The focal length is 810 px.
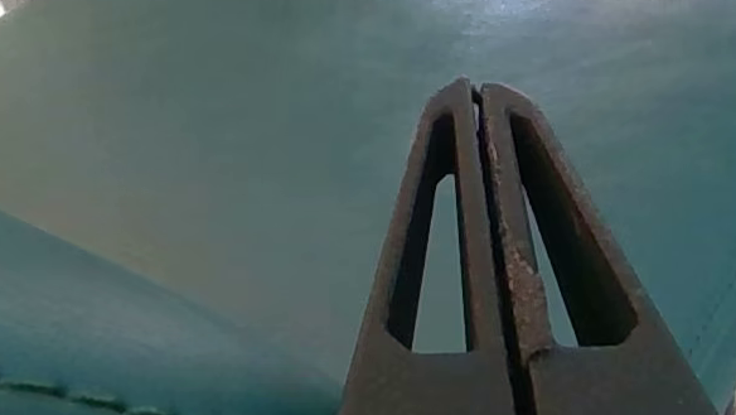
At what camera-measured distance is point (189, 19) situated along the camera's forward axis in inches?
14.67

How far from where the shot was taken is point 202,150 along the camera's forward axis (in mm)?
299

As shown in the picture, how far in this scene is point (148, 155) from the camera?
30.1 centimetres

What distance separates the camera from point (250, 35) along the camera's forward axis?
0.351 m

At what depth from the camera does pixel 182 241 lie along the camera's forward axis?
278 mm

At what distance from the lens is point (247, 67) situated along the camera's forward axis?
1.093ft
